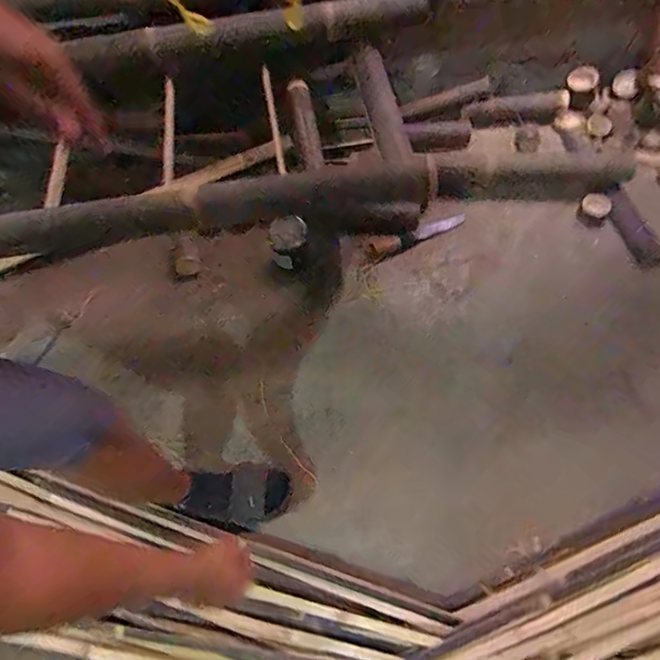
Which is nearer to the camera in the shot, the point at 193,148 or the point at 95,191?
the point at 95,191

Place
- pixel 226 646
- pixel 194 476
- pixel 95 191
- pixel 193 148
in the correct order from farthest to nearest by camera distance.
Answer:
pixel 193 148 > pixel 95 191 > pixel 194 476 > pixel 226 646

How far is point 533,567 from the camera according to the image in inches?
37.46

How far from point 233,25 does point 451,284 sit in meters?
0.855

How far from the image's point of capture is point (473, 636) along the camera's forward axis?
837mm

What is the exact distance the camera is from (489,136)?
4.883 feet

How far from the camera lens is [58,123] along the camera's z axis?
1.132 meters

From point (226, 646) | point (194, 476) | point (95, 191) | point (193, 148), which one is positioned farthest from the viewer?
point (193, 148)

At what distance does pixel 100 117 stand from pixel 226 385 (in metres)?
0.738

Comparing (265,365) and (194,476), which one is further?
(265,365)

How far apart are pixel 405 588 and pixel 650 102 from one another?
5.287 feet

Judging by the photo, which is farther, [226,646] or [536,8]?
[536,8]

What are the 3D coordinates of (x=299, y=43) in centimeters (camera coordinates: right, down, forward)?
(-7.6, -70.5, 115.0)

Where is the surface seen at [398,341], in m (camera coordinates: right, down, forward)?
(0.191, 0.032, 1.302)

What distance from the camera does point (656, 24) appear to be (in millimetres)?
1358

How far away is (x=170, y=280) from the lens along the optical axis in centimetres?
133.6

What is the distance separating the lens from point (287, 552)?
977 mm

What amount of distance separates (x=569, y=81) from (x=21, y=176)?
1.629 metres

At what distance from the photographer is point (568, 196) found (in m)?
1.377

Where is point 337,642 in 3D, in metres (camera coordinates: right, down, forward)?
(0.013, 0.558, 0.846)

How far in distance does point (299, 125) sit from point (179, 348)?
25.37 inches

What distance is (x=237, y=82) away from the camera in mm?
1274

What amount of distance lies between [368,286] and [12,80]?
975 millimetres
